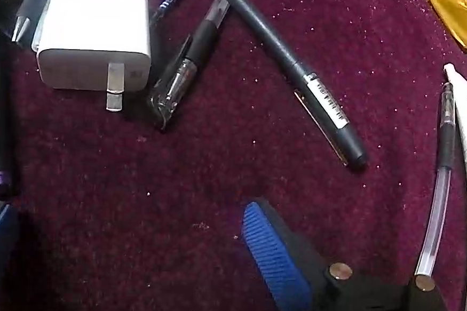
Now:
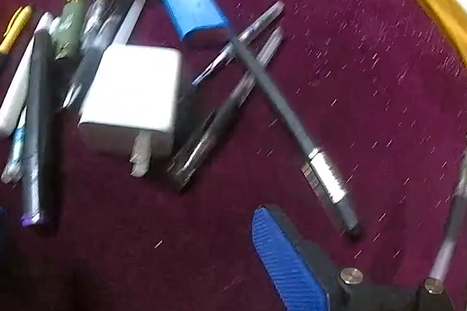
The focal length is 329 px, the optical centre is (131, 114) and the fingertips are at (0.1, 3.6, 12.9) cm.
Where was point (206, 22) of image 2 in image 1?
out of view
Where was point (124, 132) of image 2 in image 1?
[95, 58]
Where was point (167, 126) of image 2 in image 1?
[145, 48]
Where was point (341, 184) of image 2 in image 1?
[339, 112]
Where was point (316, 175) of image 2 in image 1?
[312, 102]
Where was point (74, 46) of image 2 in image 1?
out of view
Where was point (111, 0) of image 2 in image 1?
out of view
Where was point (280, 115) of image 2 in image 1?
[263, 38]
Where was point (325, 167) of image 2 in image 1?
[320, 93]
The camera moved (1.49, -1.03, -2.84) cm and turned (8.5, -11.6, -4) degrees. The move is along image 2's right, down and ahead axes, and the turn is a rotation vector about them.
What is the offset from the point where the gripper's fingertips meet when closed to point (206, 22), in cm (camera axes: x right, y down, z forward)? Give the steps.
In image 1: out of view, so can't triangulate
Depth ~ 21.7 cm
Right of the camera ~ 5.2 cm
Down from the camera ~ -6.4 cm
Offset = (right, down, depth) - fingertips = (5.2, -6.4, 21.7) - (0.1, 3.6, 12.9) = (5.1, -10.0, 8.8) cm
Would the fingertips close on that exact spot? no
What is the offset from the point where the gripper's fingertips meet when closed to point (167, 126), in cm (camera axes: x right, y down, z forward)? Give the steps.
In image 1: (145, 48)
Lens distortion: small
Corrected for the turn = (145, 48) rotated by (-8.5, 11.6, 4) degrees = (215, 100)
Parallax in x = 215 - 167 = 48 px
Pixels from centre = 215 - 131 = 84 px
Depth = (focal length * move right - pixels from centre * move ahead) / parallax = (329 * 1.49 - 84 * (-2.84)) / 48 = (490.21 - (-238.56)) / 48 = 728.77 / 48 = 15.2 cm
Right of the camera = (x - centre x) * depth / focal length = (167 - 131) * 15.2 / 329 = 1.7 cm
Down from the camera = (y - centre y) * depth / focal length = (126 - 114) * 15.2 / 329 = 0.6 cm
Offset = (right, down, depth) - fingertips = (1.7, 0.6, 15.2) - (0.1, 3.6, 12.9) = (1.6, -3.0, 2.3) cm
Would the fingertips close on that exact spot? no
